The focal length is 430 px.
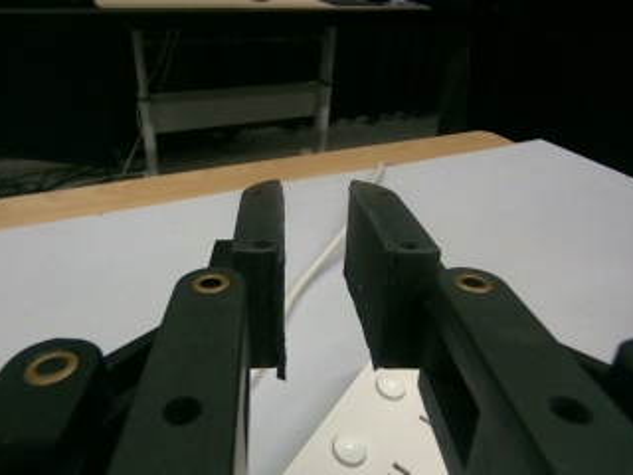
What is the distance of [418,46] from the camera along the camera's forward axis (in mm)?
2560

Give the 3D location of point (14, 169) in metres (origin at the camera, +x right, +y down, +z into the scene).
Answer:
(-1.383, -0.314, 1.860)

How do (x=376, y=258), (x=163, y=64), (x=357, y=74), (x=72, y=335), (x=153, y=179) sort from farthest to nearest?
(x=357, y=74) → (x=163, y=64) → (x=153, y=179) → (x=72, y=335) → (x=376, y=258)

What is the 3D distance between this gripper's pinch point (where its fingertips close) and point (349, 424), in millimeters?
126

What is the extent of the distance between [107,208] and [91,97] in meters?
1.609

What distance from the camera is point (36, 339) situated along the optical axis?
26.5cm

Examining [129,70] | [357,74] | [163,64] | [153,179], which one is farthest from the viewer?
[357,74]

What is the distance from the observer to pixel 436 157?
606 mm

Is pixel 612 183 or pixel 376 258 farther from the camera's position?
pixel 612 183

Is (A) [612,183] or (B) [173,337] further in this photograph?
(A) [612,183]

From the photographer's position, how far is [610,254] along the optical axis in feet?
1.340

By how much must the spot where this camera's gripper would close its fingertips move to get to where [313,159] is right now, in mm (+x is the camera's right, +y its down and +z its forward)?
(-7, -107, 469)

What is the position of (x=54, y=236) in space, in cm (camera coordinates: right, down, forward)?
(-22.9, -0.1, 35.8)

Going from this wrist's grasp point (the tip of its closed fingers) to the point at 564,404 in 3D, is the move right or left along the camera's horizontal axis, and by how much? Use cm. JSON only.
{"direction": "right", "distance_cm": 2.9}

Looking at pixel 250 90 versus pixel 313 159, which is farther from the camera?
pixel 250 90

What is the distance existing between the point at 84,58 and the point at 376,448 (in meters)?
1.955

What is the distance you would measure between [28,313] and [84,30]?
0.900 metres

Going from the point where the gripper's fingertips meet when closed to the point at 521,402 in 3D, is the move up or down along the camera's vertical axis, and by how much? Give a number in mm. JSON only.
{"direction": "down", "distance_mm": 18}

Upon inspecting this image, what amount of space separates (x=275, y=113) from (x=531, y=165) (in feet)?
5.015

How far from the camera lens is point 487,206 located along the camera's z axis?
1.533 feet

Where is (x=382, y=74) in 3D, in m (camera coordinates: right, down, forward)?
(0.385, -0.963, 2.563)

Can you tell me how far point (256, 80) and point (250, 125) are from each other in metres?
0.244

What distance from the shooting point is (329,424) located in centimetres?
20.2

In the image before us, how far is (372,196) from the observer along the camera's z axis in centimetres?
10.7

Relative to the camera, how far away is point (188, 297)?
0.071 m

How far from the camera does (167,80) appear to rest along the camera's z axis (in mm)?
2084

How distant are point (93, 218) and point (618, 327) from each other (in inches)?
17.27
